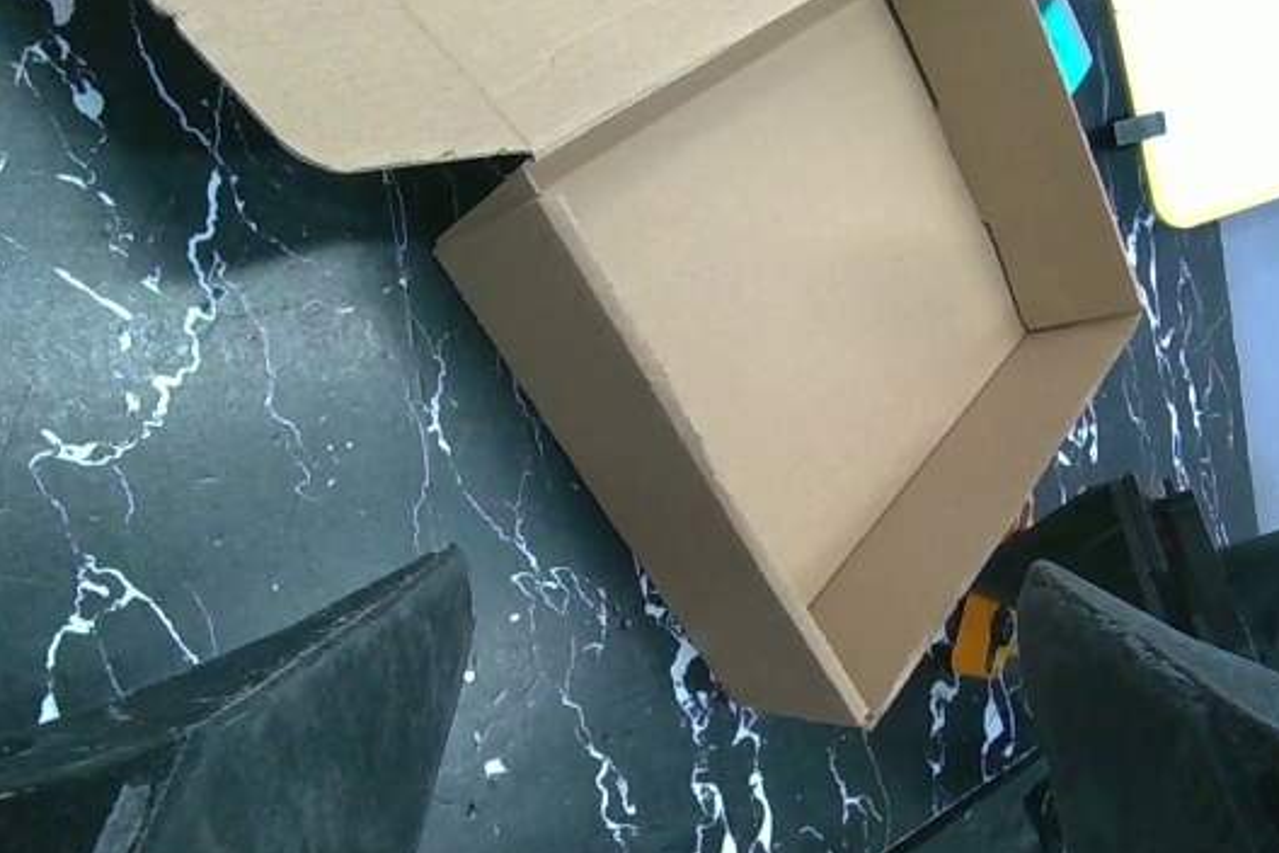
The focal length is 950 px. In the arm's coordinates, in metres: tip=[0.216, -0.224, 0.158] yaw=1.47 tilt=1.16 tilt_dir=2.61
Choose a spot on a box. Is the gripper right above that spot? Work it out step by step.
Box: at (798, 272)
Where the gripper would land: (373, 575)
Error right in the picture ≈ 0.156 m
Error up in the picture ≈ 0.115 m
Picture right, in the arm's axes = (cos(yaw), sin(yaw)) = (cos(1.47), sin(1.47)) = (0.101, 0.995)
Picture up, in the arm's axes = (-sin(yaw), cos(yaw)) = (-0.995, 0.101)
Move = error right * picture right + error up * picture up = 0.156 * (0.101, 0.995) + 0.115 * (-0.995, 0.101) = (-0.099, 0.167) m
Goal = tip + move = (0.216, -0.224) + (-0.099, 0.167) = (0.117, -0.057) m
Length of the move = sqrt((-0.099)^2 + 0.167^2) = 0.194 m
Lined up (within 0.02 m)? 0.194 >= 0.02, so no
